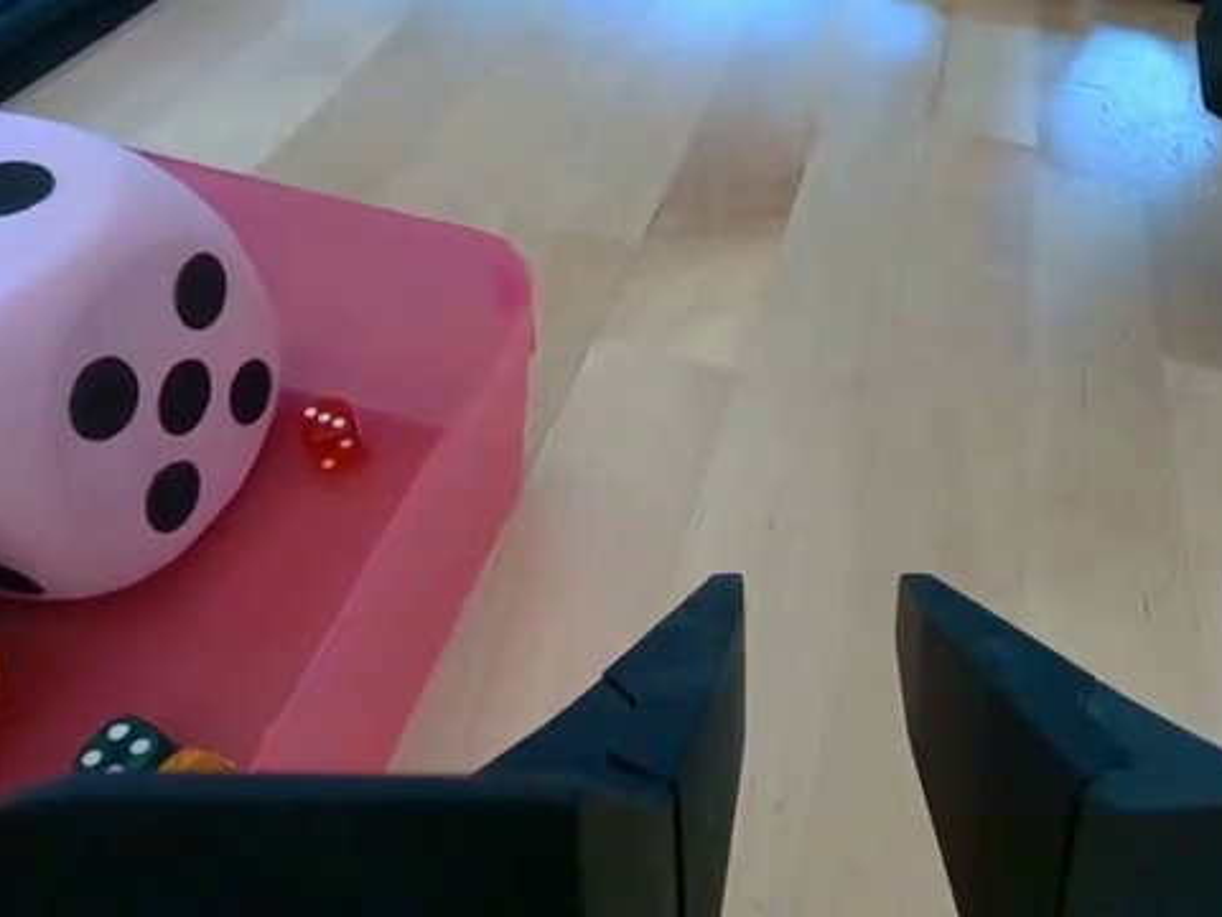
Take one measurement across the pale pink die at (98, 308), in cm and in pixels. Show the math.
True size ~ 9.7 cm
Edges: (98, 136), (98, 594)
Size in the image = 594 - 136 = 458 px
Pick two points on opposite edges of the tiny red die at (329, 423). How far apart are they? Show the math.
True size ~ 2.0 cm
Edges: (326, 397), (336, 470)
Size in the image = sqrt((336 - 326)**2 + (470 - 397)**2) = 74 px
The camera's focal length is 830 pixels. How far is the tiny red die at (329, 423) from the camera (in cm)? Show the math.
Distance from the camera = focal length * true size / size in the image = 830 * 2.0 / 74 = 22.4 cm
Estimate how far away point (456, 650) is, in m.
0.203
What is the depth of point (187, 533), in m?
0.178
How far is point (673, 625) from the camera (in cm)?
8.8
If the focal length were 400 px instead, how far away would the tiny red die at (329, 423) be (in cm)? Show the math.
Distance from the camera = focal length * true size / size in the image = 400 * 2.0 / 74 = 10.8 cm
